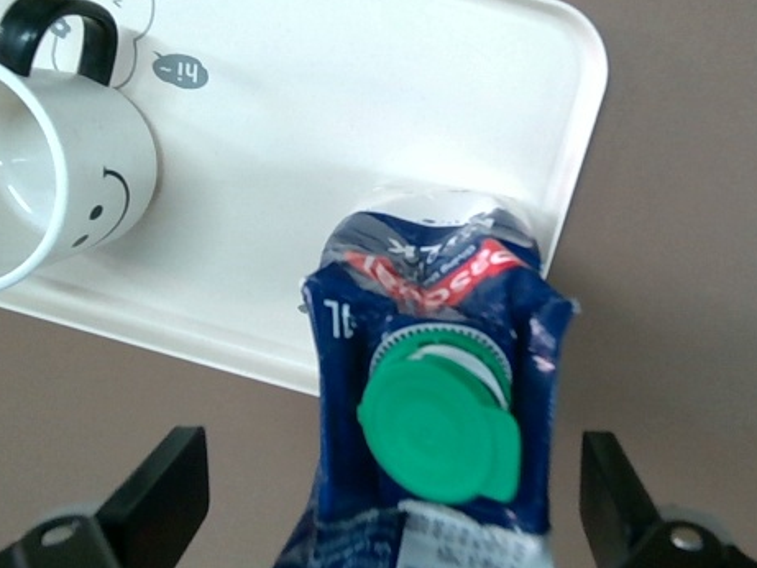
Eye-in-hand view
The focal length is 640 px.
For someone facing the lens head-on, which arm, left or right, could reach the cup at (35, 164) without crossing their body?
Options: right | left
right
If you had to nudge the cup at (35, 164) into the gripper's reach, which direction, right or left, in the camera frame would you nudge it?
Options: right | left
right
